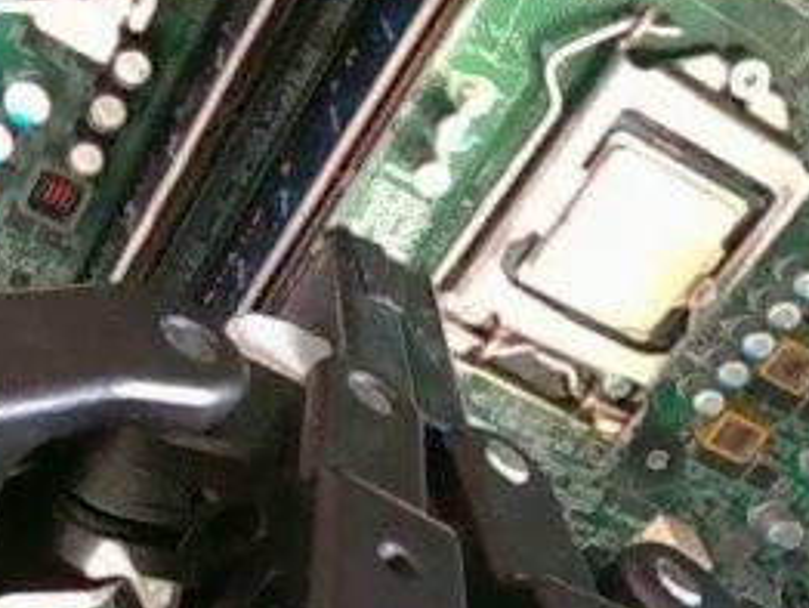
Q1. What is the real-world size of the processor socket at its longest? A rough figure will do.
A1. 7 centimeters

